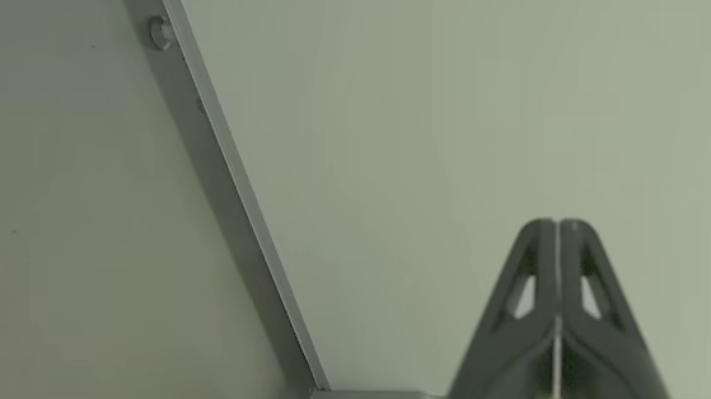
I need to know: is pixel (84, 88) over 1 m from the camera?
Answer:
No.
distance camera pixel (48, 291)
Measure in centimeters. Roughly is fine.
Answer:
Roughly 67 cm.
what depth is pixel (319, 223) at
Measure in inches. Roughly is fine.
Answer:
Roughly 33 in.
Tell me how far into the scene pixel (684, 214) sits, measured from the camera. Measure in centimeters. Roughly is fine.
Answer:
Roughly 65 cm.
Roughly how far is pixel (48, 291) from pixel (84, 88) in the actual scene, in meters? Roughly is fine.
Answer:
Roughly 0.20 m.
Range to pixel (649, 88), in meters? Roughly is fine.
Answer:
Roughly 0.58 m.
